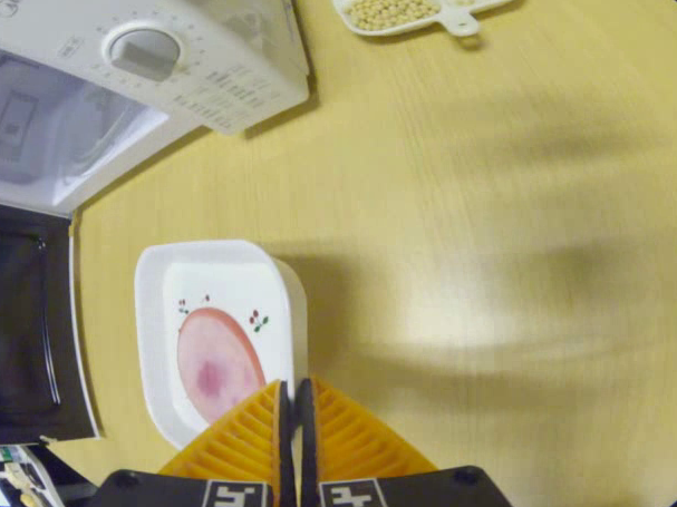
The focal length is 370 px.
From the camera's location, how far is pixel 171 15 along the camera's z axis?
0.117 metres

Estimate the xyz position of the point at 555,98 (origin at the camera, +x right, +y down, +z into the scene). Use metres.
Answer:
(0.134, -0.100, 0.163)

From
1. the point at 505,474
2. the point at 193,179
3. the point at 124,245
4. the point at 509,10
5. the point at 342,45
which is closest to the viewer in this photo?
the point at 505,474

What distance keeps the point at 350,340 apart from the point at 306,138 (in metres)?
0.156

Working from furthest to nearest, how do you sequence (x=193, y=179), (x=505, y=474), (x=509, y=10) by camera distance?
(x=193, y=179), (x=509, y=10), (x=505, y=474)

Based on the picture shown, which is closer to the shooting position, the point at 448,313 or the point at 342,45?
the point at 448,313

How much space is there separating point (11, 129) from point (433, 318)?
48.6 centimetres

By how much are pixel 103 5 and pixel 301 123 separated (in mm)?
167

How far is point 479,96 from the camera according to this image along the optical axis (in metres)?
0.185

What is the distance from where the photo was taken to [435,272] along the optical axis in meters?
0.188

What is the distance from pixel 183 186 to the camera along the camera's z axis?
0.293 meters

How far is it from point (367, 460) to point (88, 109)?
1.539 ft

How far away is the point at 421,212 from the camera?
19.7cm

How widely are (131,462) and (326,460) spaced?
0.370 metres

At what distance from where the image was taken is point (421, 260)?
0.633 feet

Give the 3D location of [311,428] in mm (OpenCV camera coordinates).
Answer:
(-7, 65, 104)

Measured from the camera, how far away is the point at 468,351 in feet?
0.571

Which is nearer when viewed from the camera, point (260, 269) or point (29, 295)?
point (260, 269)

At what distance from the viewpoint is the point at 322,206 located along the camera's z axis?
225 mm

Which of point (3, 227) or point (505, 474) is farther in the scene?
point (3, 227)

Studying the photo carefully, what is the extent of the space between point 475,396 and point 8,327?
1.531 ft

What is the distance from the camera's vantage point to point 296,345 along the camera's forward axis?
0.136 metres

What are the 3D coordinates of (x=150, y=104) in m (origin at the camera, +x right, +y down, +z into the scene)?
(-0.118, -0.111, 0.187)
